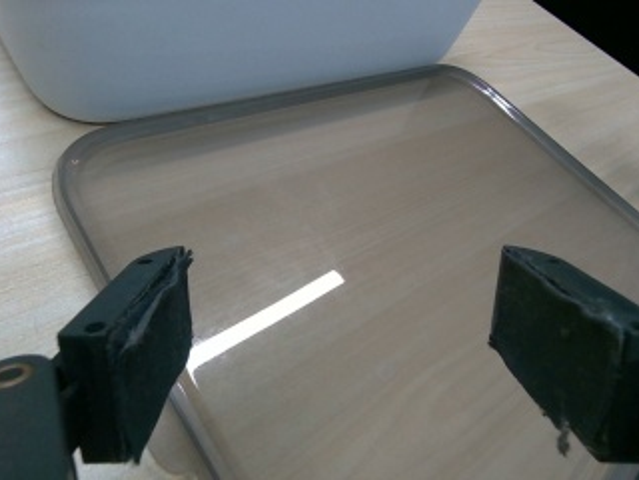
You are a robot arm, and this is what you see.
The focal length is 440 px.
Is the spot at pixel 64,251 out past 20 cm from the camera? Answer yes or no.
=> No.
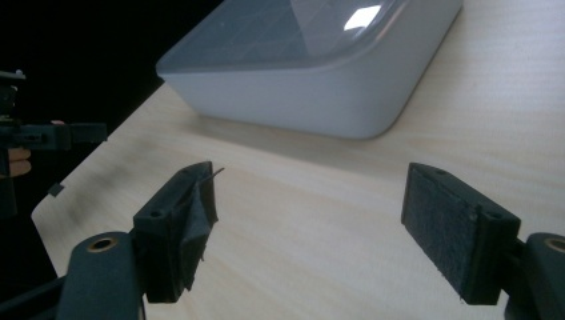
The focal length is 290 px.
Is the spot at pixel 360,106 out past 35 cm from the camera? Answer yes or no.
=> No.
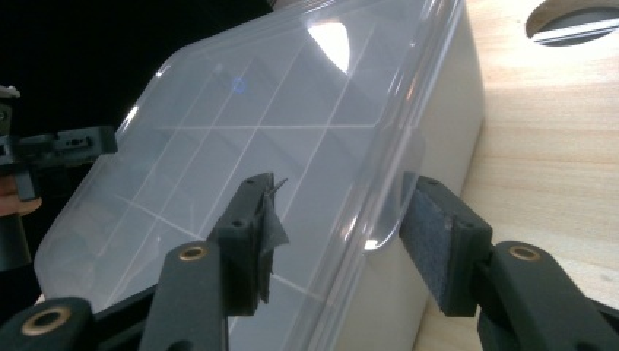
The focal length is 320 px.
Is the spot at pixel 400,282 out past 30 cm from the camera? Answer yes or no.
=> No.
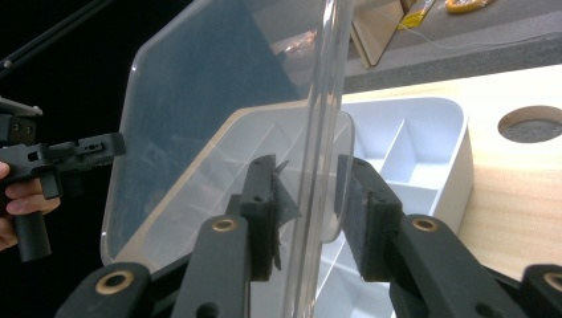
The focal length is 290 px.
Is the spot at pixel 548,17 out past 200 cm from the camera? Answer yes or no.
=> No.
